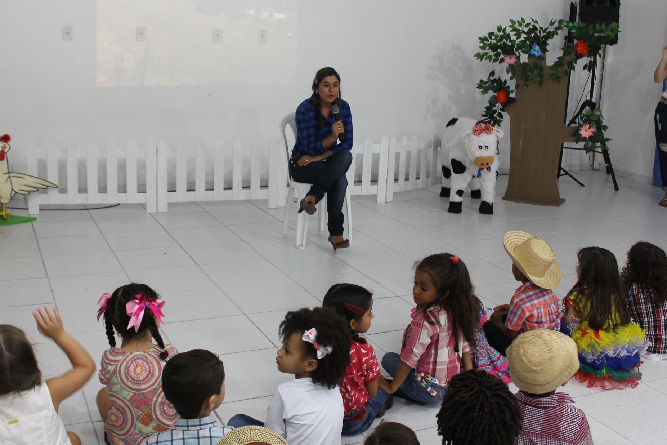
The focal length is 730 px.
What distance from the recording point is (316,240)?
4.95m

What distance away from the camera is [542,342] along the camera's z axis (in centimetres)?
197

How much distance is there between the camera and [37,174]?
5273 mm

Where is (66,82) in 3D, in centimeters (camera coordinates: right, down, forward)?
(-201, -105, 540)

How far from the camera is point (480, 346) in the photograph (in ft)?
9.15

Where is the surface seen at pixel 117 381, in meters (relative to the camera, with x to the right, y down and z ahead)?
(-0.65, 0.48, 2.21)

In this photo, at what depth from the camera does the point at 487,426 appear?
1.70 metres

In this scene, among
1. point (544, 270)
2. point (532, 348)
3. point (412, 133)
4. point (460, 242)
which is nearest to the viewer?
point (532, 348)

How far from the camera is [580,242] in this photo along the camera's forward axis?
506 centimetres

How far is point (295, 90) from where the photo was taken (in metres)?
6.18

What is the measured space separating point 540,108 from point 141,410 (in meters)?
4.68

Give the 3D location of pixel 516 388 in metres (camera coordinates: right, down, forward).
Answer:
(0.74, 0.67, 3.04)

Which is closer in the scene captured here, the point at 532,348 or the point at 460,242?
the point at 532,348

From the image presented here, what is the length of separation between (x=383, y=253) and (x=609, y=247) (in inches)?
61.7

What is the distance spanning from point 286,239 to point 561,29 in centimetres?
392

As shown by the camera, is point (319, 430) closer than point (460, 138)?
Yes

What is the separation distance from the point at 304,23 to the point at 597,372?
4024 millimetres

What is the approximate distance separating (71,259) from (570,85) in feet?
17.4

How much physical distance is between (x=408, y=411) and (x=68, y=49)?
397 centimetres

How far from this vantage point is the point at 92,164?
530cm

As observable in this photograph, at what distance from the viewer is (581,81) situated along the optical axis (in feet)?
24.8

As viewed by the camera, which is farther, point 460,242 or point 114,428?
point 460,242

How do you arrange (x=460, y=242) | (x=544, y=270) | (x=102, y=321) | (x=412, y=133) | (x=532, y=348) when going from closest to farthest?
1. (x=532, y=348)
2. (x=544, y=270)
3. (x=102, y=321)
4. (x=460, y=242)
5. (x=412, y=133)
